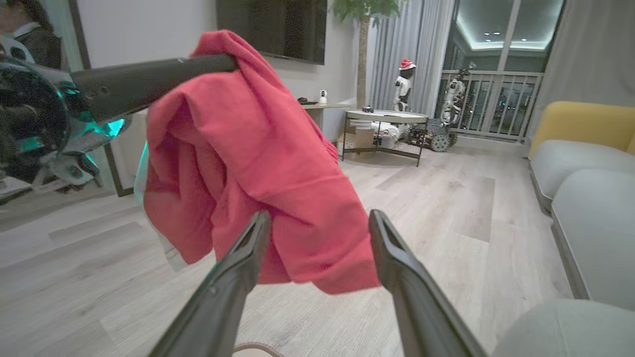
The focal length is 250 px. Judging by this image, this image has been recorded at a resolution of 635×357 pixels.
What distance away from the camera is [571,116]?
6.689ft

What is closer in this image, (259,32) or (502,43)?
(259,32)

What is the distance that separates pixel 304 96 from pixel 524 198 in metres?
2.024

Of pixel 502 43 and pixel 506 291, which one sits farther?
pixel 502 43

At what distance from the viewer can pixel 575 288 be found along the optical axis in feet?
2.930

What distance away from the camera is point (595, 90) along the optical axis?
2.385 m

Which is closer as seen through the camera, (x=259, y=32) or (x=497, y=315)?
(x=497, y=315)

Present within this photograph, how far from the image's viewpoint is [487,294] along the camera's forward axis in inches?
33.86

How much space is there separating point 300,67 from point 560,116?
236.6 centimetres

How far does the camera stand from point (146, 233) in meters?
1.137

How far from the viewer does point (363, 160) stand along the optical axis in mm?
2442

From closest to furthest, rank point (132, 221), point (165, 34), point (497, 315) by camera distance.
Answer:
point (497, 315) < point (132, 221) < point (165, 34)

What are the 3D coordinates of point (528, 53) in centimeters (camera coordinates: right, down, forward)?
(256.0, -152.0, 293.9)

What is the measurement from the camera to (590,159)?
4.520 ft

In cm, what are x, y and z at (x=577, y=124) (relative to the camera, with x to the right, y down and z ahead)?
(218.8, -45.8, 201.7)

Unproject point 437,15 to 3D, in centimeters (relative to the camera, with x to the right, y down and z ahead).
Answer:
(155.3, -212.2, 317.3)

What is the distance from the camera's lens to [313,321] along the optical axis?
28.96 inches

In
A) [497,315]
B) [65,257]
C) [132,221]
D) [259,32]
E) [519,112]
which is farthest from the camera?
[519,112]

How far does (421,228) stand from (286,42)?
72.36 inches

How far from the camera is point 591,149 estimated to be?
1637mm

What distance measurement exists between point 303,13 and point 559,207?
2332 millimetres

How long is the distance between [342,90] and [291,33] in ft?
3.476

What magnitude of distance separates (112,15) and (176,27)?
337 millimetres
